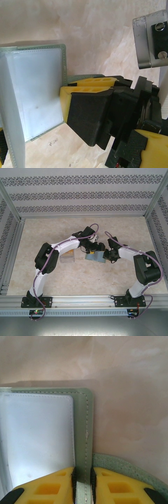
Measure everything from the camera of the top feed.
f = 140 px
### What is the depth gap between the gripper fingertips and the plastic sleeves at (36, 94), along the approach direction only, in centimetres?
6

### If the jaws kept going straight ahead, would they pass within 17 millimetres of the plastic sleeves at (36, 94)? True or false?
false

